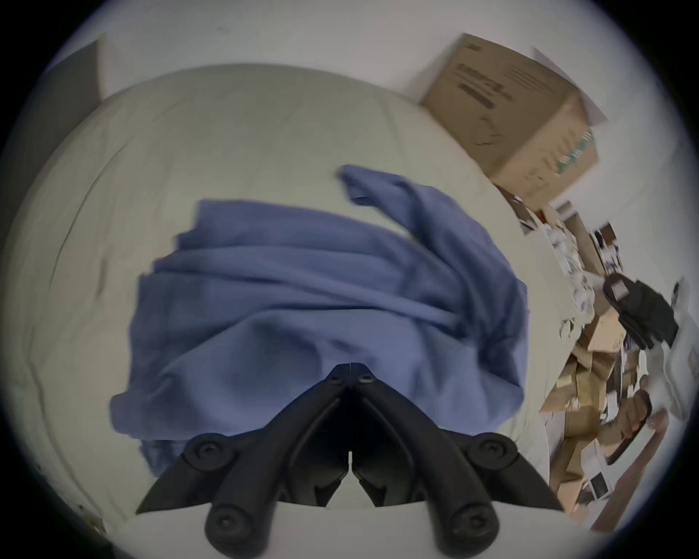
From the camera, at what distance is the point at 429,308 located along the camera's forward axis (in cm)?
19.5

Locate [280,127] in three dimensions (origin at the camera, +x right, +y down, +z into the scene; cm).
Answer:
(-10.9, -24.0, 25.4)

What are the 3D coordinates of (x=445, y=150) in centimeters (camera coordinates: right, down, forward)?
(26.6, -36.4, 46.4)

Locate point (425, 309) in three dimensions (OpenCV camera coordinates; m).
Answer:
(0.073, 0.029, 0.192)

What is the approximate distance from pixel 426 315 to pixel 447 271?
6.6 centimetres

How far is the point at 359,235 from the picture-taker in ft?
0.669

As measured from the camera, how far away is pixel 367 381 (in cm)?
8.6

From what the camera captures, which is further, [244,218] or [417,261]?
[417,261]

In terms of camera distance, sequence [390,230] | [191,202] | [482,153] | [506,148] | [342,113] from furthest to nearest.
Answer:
[482,153]
[506,148]
[342,113]
[390,230]
[191,202]

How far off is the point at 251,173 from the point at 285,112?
0.201 meters

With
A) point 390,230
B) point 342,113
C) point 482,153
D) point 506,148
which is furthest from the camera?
point 482,153

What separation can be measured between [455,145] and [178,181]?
772mm

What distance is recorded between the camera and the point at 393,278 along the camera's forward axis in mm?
206

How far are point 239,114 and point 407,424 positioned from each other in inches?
17.03

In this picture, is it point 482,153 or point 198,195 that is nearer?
point 198,195

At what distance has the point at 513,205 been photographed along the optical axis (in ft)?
1.763

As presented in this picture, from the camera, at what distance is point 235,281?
0.144 m

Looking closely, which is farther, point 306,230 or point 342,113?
point 342,113

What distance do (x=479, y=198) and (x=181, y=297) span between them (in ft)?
1.801

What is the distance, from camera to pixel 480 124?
0.509 meters

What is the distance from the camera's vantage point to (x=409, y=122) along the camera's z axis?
0.469 metres

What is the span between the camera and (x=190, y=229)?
14.7 cm

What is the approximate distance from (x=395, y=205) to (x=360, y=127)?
0.232 metres
